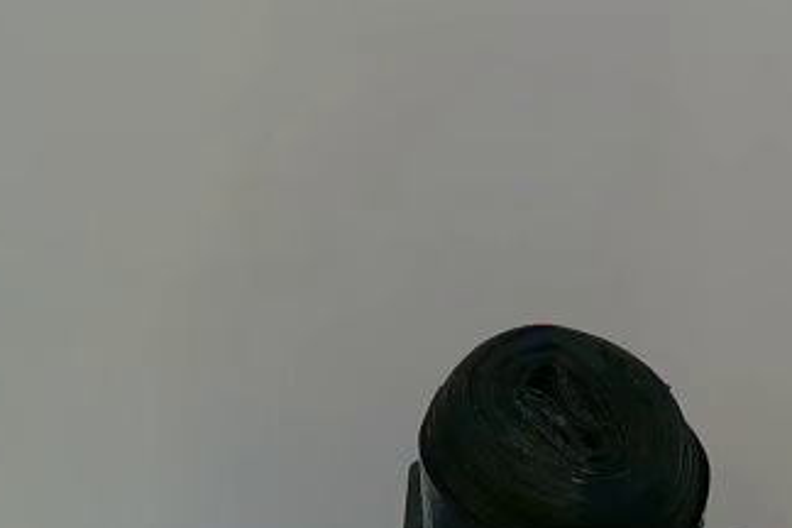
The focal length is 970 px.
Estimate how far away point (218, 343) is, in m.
0.500
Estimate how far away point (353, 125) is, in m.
0.446
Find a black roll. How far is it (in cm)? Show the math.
Pixel: (565, 465)
Opposite edges: (426, 504), (705, 504)
Apparent size = 705 - 426 = 279 px
Actual size ≈ 3.4 cm
Distance from the camera = focal length * actual size / apparent size = 970 * 3.4 / 279 = 11.8 cm
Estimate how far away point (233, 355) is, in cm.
49.7
